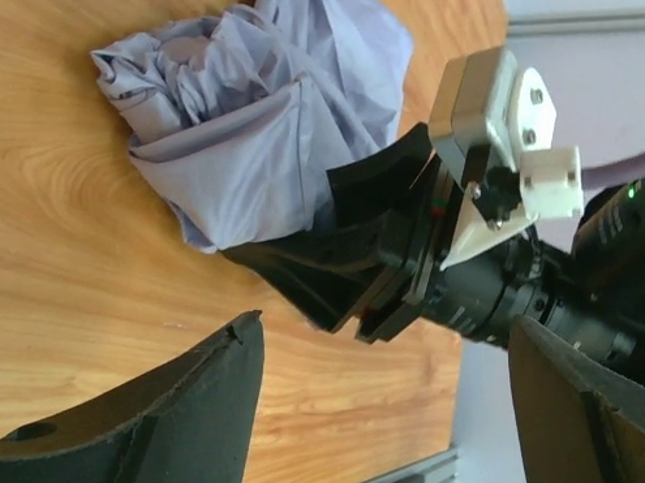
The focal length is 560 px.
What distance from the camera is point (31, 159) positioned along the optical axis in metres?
0.219

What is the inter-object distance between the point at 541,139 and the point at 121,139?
17.5 centimetres

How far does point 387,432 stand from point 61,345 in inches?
16.58

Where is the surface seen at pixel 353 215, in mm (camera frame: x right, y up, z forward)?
(16, 12, 270)

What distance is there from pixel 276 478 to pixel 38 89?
29.2 centimetres

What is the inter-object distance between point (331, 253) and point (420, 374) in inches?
18.50

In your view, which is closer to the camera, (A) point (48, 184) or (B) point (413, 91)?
(A) point (48, 184)

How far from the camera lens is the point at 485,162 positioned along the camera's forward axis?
173mm

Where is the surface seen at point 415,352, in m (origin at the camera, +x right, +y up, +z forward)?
(0.109, -0.129, 0.648)

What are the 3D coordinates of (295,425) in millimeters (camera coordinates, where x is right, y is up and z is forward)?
(-19, -133, 412)

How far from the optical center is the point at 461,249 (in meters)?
0.216

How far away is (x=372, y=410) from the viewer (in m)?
0.545

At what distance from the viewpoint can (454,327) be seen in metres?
0.261

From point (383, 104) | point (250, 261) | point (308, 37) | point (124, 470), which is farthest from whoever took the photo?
point (383, 104)

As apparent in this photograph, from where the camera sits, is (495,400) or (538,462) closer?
(538,462)

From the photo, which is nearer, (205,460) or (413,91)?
(205,460)

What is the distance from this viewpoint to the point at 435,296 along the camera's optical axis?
241mm

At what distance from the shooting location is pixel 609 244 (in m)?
0.212

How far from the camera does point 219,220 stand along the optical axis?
245mm

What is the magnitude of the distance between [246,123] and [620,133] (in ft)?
2.601

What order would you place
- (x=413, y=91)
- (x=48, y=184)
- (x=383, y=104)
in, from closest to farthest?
(x=48, y=184)
(x=383, y=104)
(x=413, y=91)

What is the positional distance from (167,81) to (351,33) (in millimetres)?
143

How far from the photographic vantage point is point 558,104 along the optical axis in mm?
892
